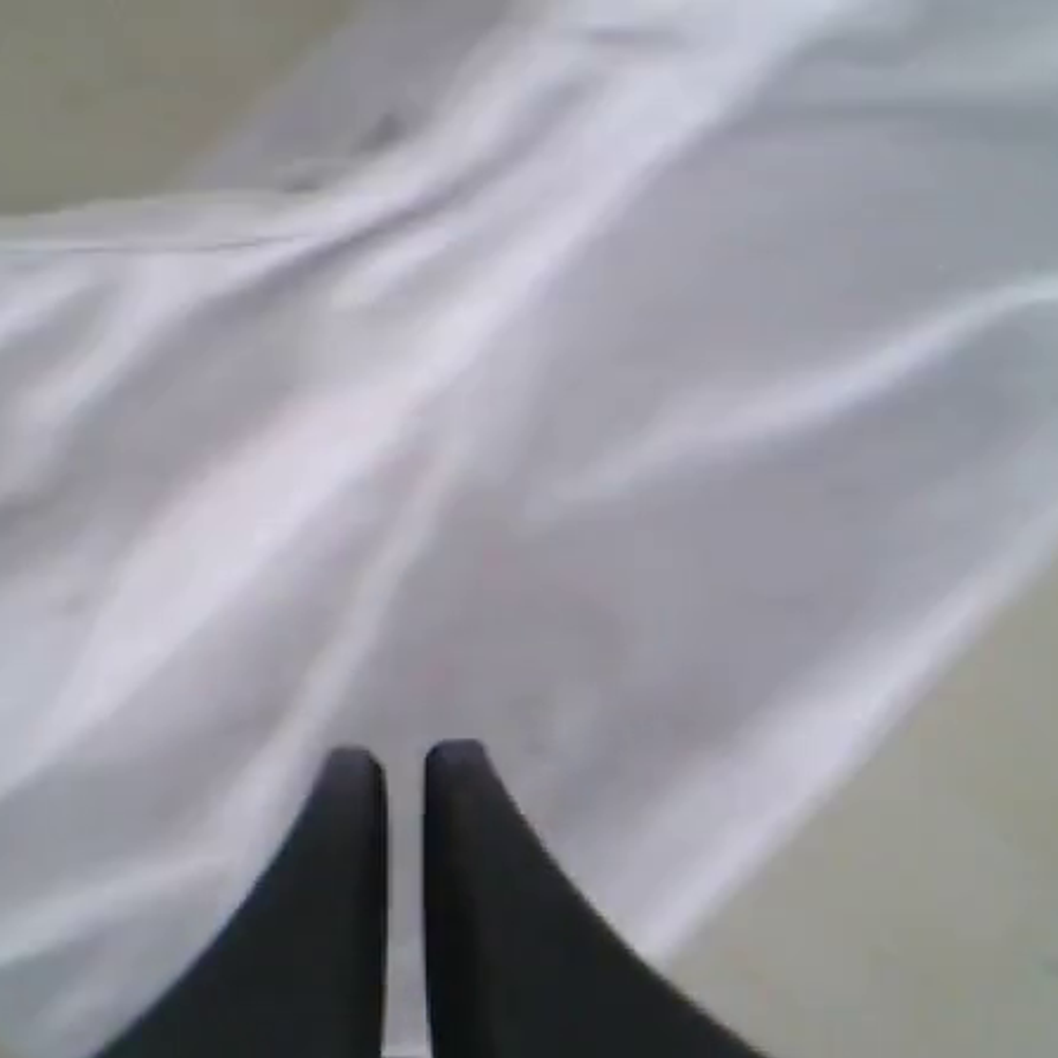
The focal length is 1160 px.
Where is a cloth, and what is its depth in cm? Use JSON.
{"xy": [360, 474], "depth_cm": 26.9}
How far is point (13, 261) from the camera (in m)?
0.267
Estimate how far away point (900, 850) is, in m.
0.272
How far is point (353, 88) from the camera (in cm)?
27.1
